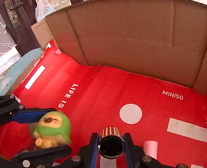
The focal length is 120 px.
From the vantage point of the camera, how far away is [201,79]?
0.133 metres

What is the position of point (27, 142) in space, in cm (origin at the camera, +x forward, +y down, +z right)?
(16.1, 9.5, -13.7)

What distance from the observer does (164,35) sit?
0.430ft

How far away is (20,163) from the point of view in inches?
2.51

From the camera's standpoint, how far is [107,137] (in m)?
0.099

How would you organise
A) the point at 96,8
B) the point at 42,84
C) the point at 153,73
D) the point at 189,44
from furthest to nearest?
the point at 42,84 → the point at 153,73 → the point at 96,8 → the point at 189,44

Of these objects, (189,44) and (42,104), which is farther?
(42,104)

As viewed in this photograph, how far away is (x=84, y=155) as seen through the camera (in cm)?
7.7

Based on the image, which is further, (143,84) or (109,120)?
(143,84)

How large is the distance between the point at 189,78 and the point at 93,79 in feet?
0.532

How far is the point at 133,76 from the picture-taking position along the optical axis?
8.00 inches

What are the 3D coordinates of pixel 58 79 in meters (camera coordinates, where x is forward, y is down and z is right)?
(0.234, -0.012, -0.093)

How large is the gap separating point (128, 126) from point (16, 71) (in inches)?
18.67

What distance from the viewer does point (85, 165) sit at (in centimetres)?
6.6

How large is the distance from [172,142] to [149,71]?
4.57 inches

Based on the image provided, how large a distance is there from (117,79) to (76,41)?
107 mm

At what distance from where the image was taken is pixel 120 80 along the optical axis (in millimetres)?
202

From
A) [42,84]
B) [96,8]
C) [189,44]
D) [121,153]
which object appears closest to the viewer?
[121,153]

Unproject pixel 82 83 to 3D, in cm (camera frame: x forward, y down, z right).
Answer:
(22.1, -0.1, -3.9)

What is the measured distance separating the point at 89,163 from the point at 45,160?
46mm

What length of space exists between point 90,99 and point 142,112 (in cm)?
8.4

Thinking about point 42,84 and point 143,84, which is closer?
point 143,84

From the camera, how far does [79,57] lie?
0.817ft
